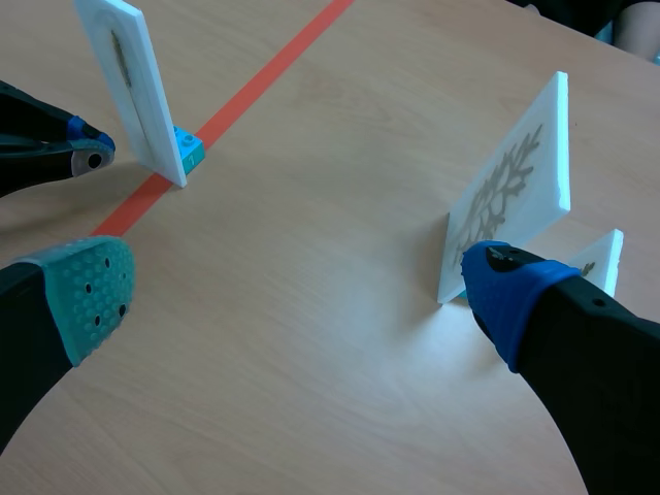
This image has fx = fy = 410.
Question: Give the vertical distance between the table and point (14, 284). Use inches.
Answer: 8.6 inches

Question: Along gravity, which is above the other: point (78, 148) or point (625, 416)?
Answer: Point (625, 416)

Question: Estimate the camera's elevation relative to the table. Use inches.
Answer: 11.7 inches

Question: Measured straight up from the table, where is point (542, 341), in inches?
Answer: 8.6 inches

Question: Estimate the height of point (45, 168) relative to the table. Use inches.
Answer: 3.0 inches

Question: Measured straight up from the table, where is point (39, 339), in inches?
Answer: 8.2 inches

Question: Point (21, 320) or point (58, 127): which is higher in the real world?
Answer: Point (21, 320)

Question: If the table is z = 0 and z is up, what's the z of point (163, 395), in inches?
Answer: 0.0 inches

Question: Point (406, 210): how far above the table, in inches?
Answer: 0.0 inches

